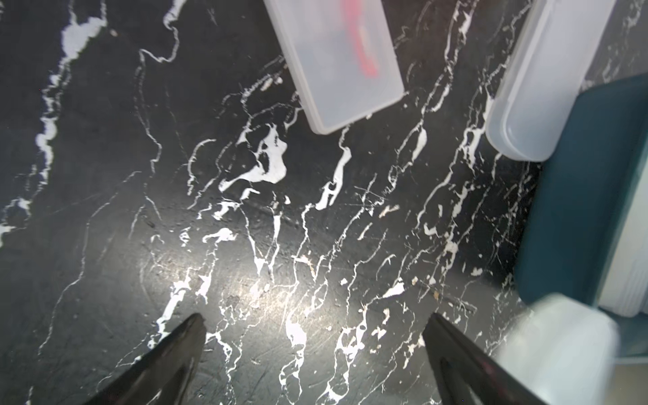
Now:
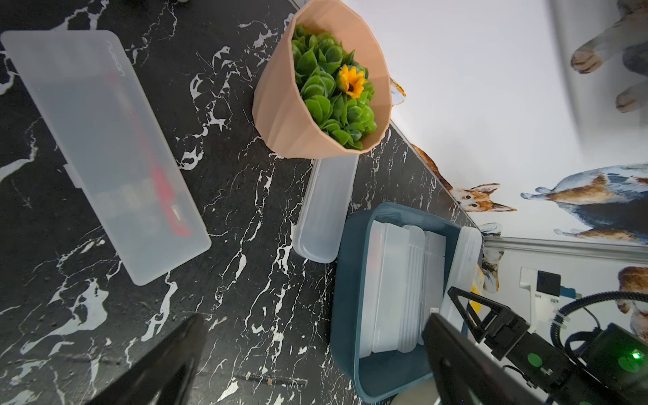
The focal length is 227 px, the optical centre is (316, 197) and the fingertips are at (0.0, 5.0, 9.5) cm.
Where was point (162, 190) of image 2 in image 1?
[349, 8]
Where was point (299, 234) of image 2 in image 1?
[506, 111]
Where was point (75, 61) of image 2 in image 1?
out of view
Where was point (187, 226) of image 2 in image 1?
[376, 63]
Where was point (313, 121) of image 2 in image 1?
out of view
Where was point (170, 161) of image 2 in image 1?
out of view
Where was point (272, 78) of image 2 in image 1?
out of view
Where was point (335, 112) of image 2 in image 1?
out of view
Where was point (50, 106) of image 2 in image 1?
out of view
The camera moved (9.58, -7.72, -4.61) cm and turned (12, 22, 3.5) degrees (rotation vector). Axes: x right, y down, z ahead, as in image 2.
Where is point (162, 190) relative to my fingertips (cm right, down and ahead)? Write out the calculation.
Match in image 1: (349, 8)
Lens distortion: small
With the camera's turn undone = (349, 8) rotated by (-12, -22, -3.5) degrees = (253, 75)
Shift in y = 75 - 190 = -115 px
Pixels from centre = 75 - 197 = -122 px
Depth = (focal length * move down - pixels from centre * move ahead) / shift = (227 * (-7.72) - (-122) * (-4.61)) / (-115) = (-1752.44 - 562.42) / (-115) = -2314.86 / (-115) = 20.1 cm
Right of the camera = (x - centre x) * depth / focal length = (162 - 316) * 20.1 / 227 = -13.6 cm
Down from the camera = (y - centre y) * depth / focal length = (190 - 197) * 20.1 / 227 = -0.6 cm
Offset = (right, down, depth) - fingertips = (-13.6, -0.6, 20.1) - (0.0, 5.0, 9.5) = (-13.6, -5.6, 10.6) cm
Is that point where the fingertips would close? no
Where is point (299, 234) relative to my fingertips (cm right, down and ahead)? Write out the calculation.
Match in image 1: (506, 111)
Lens distortion: small
With the camera's turn undone = (506, 111) rotated by (-12, -22, -3.5) degrees = (381, 167)
Shift in x = 381 - 299 = 82 px
Pixels from centre = 381 - 316 = 65 px
Depth = (focal length * move right - pixels from centre * move ahead) / shift = (227 * 9.58 - 65 * (-4.61)) / 82 = (2174.66 - (-299.65)) / 82 = 2474.31 / 82 = 30.2 cm
Right of the camera: about -2.2 cm
Down from the camera: about 4.6 cm
Offset = (right, down, depth) - fingertips = (-2.2, 4.6, 30.2) - (0.0, 5.0, 9.5) = (-2.2, -0.4, 20.7) cm
Is that point where the fingertips would close? no
